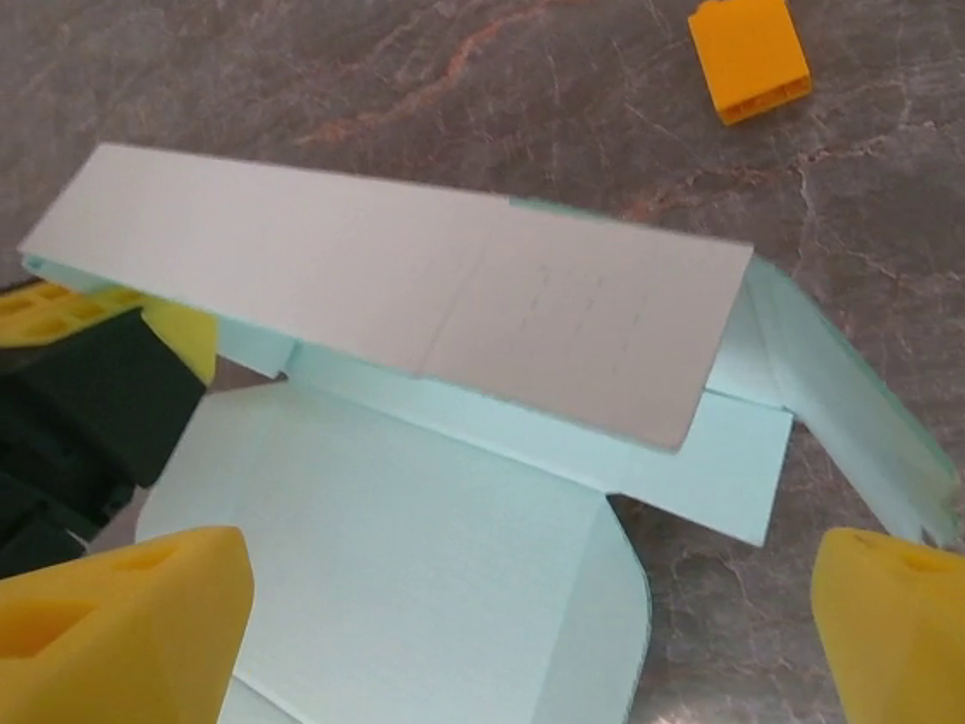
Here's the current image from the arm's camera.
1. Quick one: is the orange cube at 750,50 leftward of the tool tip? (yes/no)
no
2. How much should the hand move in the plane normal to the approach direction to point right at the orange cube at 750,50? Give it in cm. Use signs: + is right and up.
(7.5, 5.1)
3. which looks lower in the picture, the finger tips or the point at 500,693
the point at 500,693
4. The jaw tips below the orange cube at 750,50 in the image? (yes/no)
yes
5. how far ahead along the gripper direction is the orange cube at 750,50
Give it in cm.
17.5
